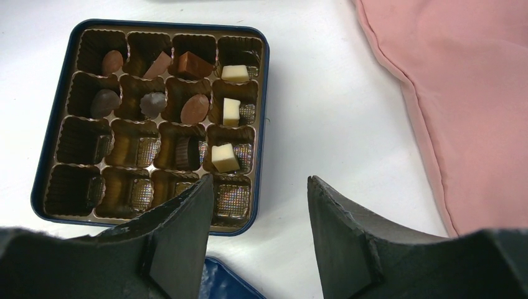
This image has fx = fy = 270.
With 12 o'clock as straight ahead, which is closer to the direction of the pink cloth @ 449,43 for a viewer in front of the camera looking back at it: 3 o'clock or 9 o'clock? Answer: 9 o'clock
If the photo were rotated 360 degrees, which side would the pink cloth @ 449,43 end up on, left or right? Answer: right
